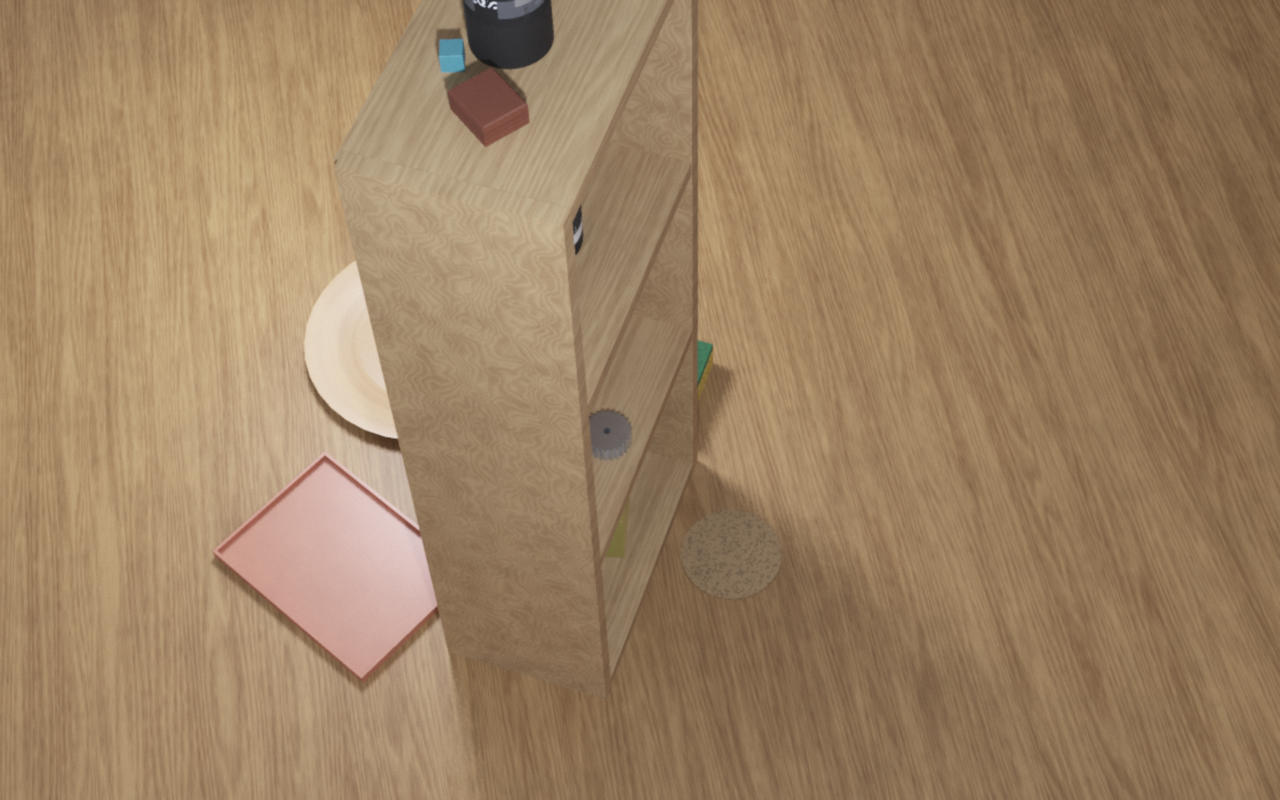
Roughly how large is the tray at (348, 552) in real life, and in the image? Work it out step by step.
Actual span ≈ 15.6 cm
Endpoints: (291, 620), (390, 504)
Apparent span = √((390 − 291)² + (620 − 504)²) = 153 px
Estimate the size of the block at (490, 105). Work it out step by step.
Actual span ≈ 4.0 cm
Endpoints: (462, 121), (514, 92)
Apparent span = √((514 − 462)² + (121 − 92)²) = 60 px
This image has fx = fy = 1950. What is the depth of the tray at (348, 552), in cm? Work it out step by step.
Depth = focal length × actual span / apparent span = 1950 × 15.6 / 153 = 198.8 cm
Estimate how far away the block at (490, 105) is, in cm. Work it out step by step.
Depth = focal length × actual span / apparent span = 1950 × 4.0 / 60 = 130.0 cm
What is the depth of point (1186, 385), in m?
2.04
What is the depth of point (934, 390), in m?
2.04
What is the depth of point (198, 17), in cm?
237.0
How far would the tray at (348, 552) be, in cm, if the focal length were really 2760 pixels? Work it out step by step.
Depth = focal length × actual span / apparent span = 2760 × 15.6 / 153 = 281.4 cm
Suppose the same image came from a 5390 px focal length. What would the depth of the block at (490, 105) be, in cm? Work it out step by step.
Depth = focal length × actual span / apparent span = 5390 × 4.0 / 60 = 359.3 cm
